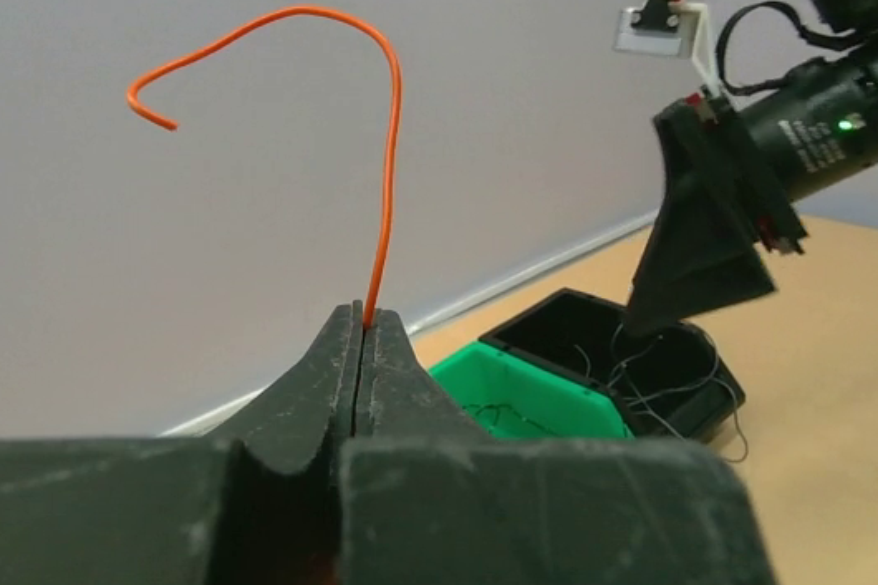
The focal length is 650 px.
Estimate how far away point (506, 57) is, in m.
0.759
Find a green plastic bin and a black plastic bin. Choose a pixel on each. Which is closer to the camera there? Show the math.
Green plastic bin: pixel (512, 396), depth ≈ 53.8 cm
Black plastic bin: pixel (572, 337), depth ≈ 61.1 cm
Depths: 53.8 < 61.1
Closer to the camera: green plastic bin
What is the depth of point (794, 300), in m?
0.673
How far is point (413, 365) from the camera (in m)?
0.106
